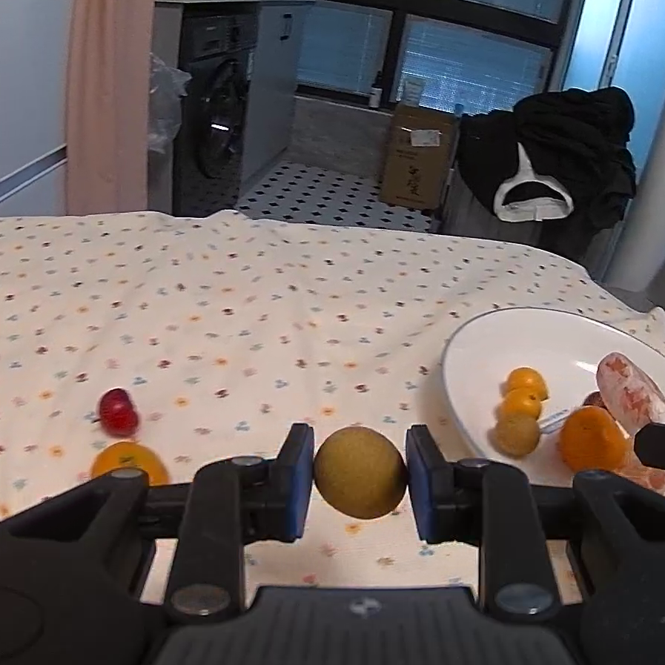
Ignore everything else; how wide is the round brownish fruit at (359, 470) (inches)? Approx. 1.0 inches
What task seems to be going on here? Picking up and sorting fruit
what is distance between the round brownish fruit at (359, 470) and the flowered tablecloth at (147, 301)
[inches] Approx. 11.7 inches
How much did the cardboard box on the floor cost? The photo can't show what the box cost.
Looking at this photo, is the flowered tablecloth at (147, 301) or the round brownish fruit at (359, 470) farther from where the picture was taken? The flowered tablecloth
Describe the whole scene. A black gripper holds a round, brownish-yellow object above a table covered with a cream cloth dotted with small colourful prints. A red fruit and an orange one lie on the left, and a white dish with several more round fruits is on the right. Behind the table are a dark front-loading washing machine, a cardboard box and a pile of dark clothing.
